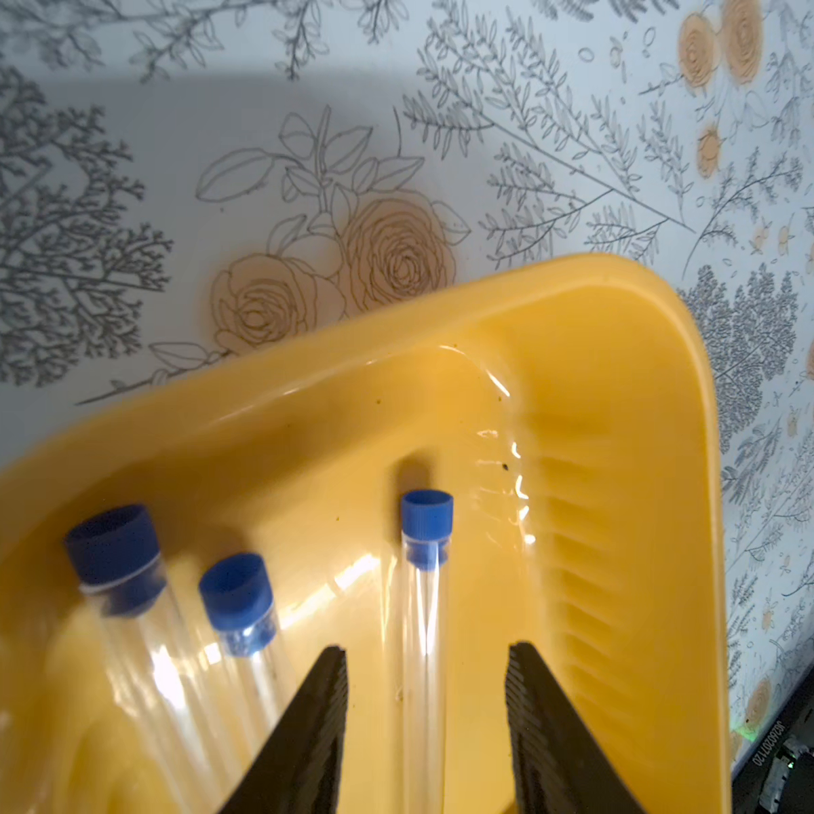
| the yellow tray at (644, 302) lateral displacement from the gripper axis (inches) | 1.8 to the right |
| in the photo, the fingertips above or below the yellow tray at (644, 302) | below |
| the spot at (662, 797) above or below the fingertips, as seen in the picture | below |
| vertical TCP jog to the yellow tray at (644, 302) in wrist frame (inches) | 2.5 up |
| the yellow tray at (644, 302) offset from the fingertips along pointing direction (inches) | 1.3 |
